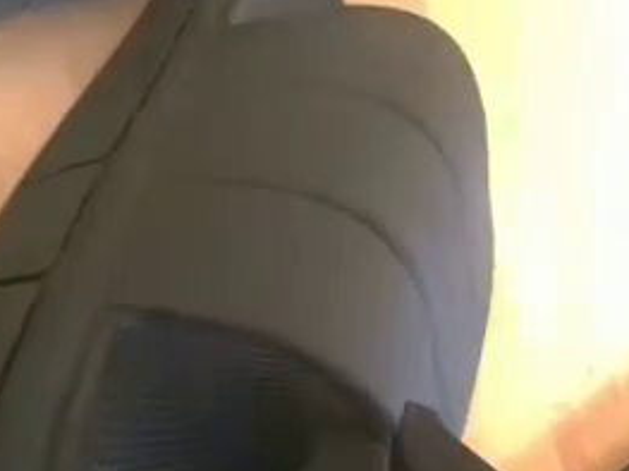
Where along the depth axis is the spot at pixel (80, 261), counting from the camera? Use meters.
It's roughly 0.111m from the lens.

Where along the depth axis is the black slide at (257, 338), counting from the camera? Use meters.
It's roughly 0.105m from the lens.

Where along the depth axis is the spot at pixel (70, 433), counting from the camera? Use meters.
It's roughly 0.097m from the lens.

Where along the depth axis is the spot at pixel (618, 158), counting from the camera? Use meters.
It's roughly 0.366m from the lens.

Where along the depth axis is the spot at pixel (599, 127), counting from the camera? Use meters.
It's roughly 0.360m from the lens.

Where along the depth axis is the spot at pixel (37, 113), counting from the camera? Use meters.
It's roughly 0.240m from the lens.

